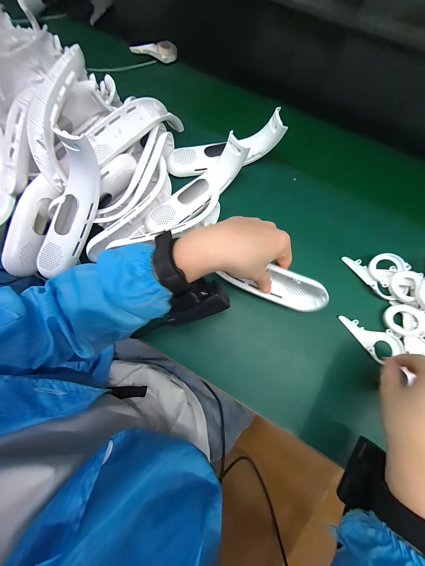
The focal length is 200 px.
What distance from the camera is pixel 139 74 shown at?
441 mm

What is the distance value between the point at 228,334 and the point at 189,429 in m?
0.192

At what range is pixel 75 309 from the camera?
0.685 feet

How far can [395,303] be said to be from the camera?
0.295 m

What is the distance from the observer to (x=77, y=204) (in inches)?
11.26

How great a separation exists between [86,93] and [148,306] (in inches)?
13.58

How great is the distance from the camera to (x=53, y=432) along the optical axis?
21.3 centimetres

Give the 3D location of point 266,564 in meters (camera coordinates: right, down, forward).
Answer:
(0.104, 0.539, 0.380)

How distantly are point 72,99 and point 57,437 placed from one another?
0.460m

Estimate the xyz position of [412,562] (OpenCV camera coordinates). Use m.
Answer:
(0.155, 0.217, 0.154)

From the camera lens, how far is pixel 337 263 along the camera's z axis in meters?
0.321

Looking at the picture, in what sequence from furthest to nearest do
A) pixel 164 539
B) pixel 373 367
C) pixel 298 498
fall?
pixel 298 498 > pixel 373 367 > pixel 164 539

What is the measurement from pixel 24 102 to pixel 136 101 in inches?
6.50

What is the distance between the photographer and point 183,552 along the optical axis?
0.157m

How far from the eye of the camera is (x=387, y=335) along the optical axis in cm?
28.7

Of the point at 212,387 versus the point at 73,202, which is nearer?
the point at 73,202

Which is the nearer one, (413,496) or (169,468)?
(413,496)

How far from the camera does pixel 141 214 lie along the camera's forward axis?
33.1 centimetres

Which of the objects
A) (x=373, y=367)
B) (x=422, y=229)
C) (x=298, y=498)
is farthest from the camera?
(x=298, y=498)

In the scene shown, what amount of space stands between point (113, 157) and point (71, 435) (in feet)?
1.215

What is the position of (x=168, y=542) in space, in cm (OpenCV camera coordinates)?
(-3.7, 21.5, 16.5)

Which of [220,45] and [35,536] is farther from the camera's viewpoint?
[220,45]

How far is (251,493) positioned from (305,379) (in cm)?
38.5
